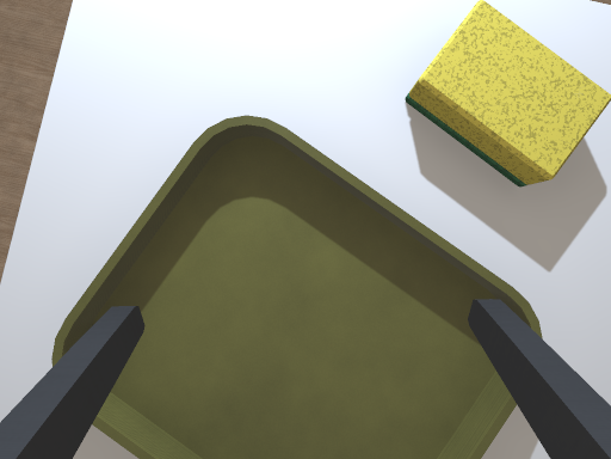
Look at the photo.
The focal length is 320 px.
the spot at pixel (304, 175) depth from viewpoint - 18.8 cm
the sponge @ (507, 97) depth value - 16.7 cm
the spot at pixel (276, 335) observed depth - 18.4 cm
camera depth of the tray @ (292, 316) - 18.5 cm
